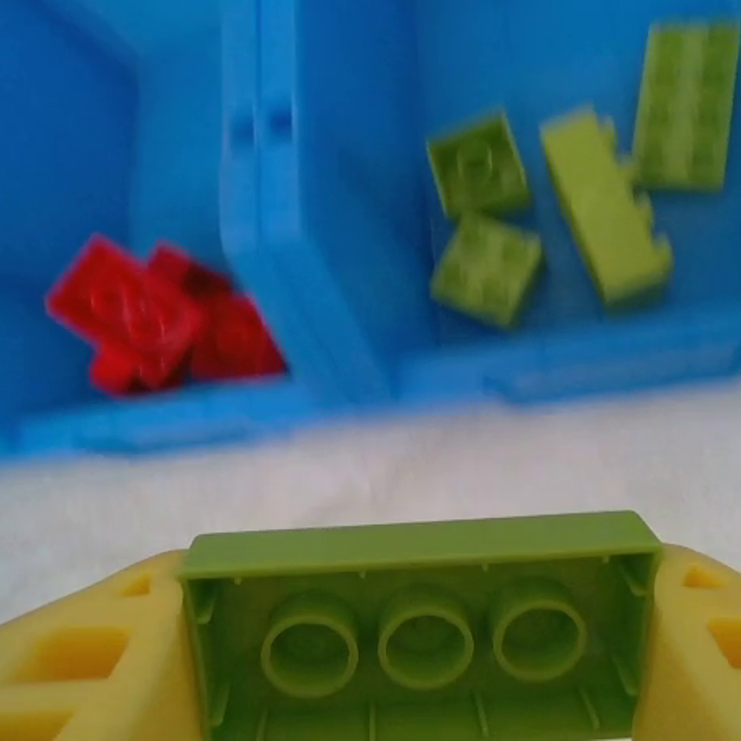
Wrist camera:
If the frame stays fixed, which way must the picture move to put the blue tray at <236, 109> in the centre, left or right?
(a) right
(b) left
a
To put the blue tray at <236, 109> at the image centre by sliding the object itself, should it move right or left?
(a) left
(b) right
b
